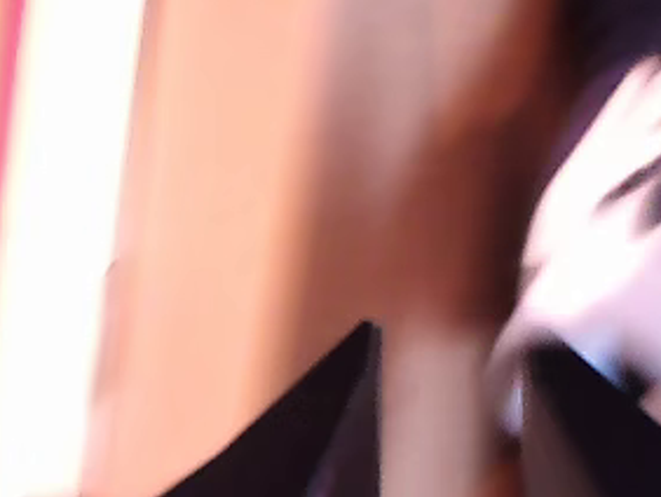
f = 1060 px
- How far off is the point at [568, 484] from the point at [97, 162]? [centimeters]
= 26.6
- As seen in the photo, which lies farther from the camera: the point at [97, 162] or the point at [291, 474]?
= point at [97, 162]
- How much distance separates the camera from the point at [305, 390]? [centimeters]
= 11.2
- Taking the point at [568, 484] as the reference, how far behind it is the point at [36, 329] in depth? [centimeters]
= 25.5
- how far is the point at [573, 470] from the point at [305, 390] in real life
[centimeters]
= 2.8
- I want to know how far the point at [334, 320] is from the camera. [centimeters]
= 16.1
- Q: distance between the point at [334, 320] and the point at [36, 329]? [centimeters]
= 21.9
